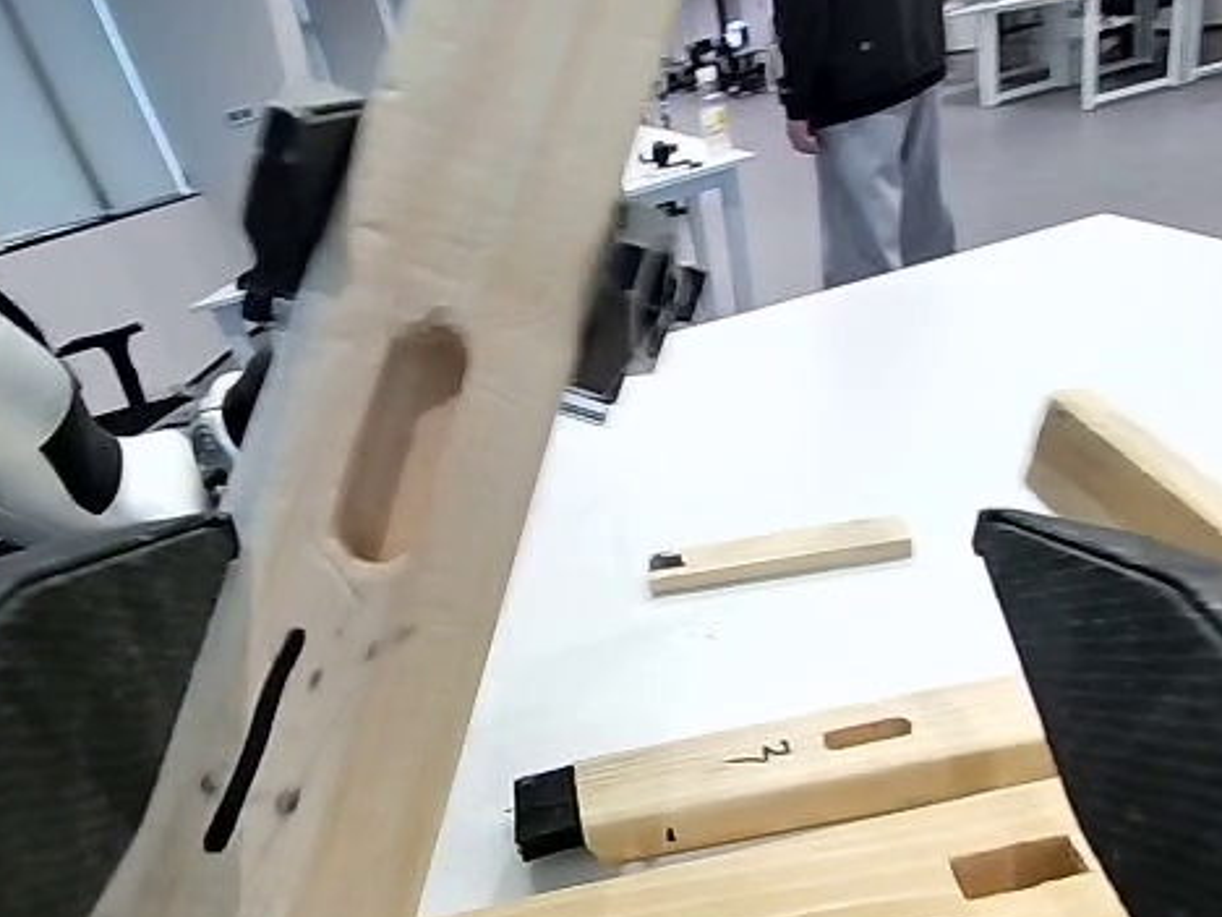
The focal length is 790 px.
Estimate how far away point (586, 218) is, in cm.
11.1
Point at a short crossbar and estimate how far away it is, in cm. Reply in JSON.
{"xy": [779, 560], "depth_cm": 40.6}
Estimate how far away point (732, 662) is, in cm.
36.1
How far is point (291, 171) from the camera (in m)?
0.11
